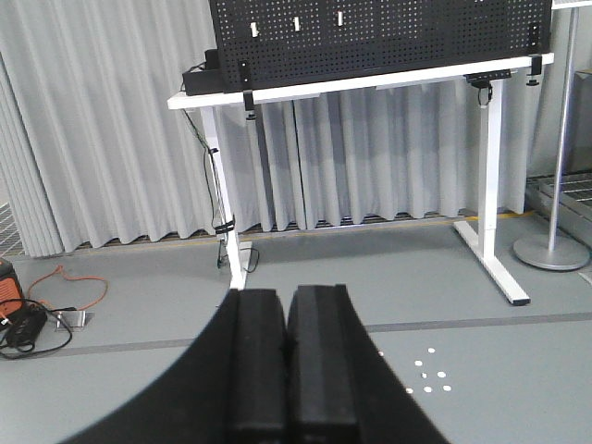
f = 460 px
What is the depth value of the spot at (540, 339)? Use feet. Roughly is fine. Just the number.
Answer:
5
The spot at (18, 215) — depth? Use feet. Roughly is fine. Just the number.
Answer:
8
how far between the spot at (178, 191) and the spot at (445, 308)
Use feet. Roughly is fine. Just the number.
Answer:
5
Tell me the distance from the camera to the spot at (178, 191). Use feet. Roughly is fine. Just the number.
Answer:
8
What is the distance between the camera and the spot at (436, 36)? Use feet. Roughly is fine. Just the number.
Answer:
4
